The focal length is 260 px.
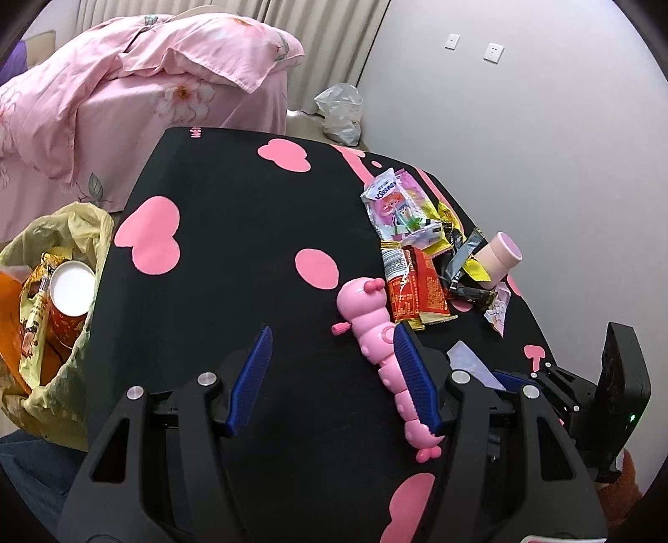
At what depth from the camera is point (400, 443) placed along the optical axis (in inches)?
5.57

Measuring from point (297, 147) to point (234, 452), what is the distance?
1.220 feet

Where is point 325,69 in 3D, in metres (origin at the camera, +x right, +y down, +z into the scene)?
(-0.043, -1.606, 1.631)

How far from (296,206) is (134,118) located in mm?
350

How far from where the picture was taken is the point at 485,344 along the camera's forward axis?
0.774ft

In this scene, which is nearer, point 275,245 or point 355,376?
point 355,376

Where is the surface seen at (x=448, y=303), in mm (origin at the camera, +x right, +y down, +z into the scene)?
(126, 38, 254)

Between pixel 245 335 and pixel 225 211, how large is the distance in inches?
4.80

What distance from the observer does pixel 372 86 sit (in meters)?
1.540

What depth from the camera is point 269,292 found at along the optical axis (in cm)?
18.6

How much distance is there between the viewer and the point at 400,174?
0.301 meters

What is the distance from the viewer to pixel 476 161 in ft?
2.615

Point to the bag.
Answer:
[36,327]

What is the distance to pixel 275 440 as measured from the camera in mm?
121

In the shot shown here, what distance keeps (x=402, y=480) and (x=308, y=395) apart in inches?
3.59

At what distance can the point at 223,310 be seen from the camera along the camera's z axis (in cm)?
16.3

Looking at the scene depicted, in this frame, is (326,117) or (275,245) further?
(326,117)

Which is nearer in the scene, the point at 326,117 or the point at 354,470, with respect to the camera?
the point at 354,470
